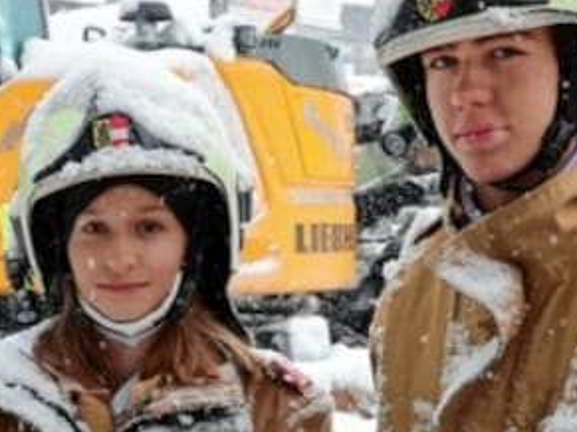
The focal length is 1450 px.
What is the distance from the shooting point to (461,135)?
7.22 ft

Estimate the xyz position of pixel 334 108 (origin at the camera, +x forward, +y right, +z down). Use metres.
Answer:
(8.56, 0.27, -0.63)

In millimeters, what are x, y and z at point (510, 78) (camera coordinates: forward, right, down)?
(2210, 338, -210)

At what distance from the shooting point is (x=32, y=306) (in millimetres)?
4738

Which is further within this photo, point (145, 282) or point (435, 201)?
point (435, 201)

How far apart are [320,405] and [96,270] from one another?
18.6 inches

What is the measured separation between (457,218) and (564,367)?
39 centimetres

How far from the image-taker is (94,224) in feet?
8.78

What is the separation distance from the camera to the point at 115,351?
8.69 feet

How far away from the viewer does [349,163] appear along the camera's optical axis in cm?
876

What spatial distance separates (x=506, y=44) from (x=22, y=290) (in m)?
1.41

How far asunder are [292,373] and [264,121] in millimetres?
5290

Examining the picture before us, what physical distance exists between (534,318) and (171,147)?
870 mm

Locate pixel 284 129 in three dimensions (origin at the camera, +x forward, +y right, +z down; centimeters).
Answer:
(805, -2, -47)

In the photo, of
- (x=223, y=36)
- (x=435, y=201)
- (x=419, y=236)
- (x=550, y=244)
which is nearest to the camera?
(x=550, y=244)

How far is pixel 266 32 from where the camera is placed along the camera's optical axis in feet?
31.2

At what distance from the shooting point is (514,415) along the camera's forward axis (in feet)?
6.94

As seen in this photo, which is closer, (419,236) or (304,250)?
(419,236)

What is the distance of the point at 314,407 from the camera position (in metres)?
2.63

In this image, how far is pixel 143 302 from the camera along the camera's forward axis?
2.62 meters

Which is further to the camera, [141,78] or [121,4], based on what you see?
[121,4]

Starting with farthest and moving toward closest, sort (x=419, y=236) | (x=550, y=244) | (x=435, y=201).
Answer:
(x=435, y=201) → (x=419, y=236) → (x=550, y=244)

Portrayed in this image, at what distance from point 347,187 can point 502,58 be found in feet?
21.3
